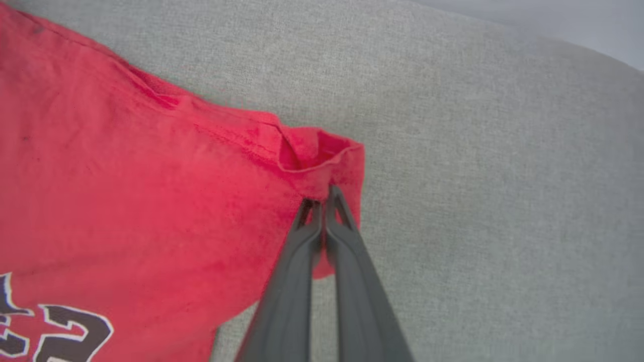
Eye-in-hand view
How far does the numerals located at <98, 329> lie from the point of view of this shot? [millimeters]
158 mm.
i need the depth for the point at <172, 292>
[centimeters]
16.5 cm.
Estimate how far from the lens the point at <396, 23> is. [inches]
8.0 in.
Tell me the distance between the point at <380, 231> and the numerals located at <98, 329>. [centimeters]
20.6 cm.
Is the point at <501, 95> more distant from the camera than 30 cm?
Nope.
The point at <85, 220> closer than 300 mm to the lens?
Yep.
